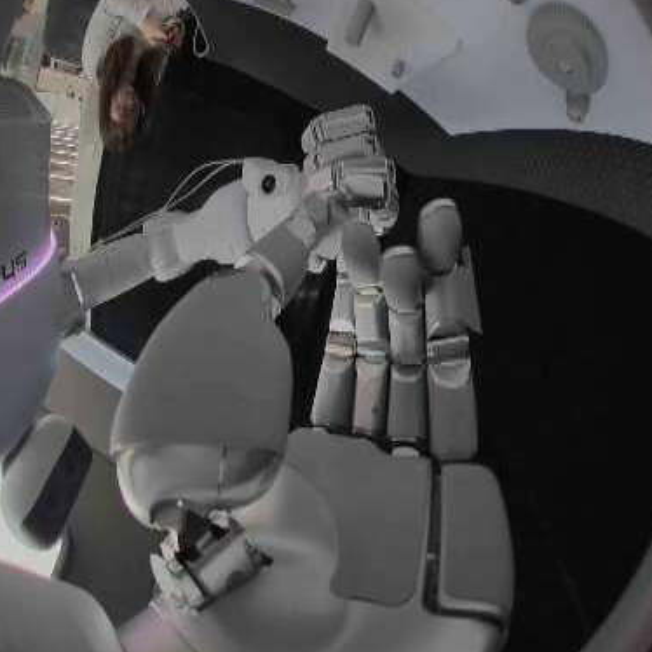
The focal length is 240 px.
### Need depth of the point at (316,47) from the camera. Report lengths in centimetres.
25.0

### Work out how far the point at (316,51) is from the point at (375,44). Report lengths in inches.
5.5

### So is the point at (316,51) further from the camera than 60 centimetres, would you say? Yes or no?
No

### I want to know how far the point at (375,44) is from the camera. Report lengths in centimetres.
17.7

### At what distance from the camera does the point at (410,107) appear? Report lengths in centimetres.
30.3

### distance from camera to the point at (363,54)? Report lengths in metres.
0.206

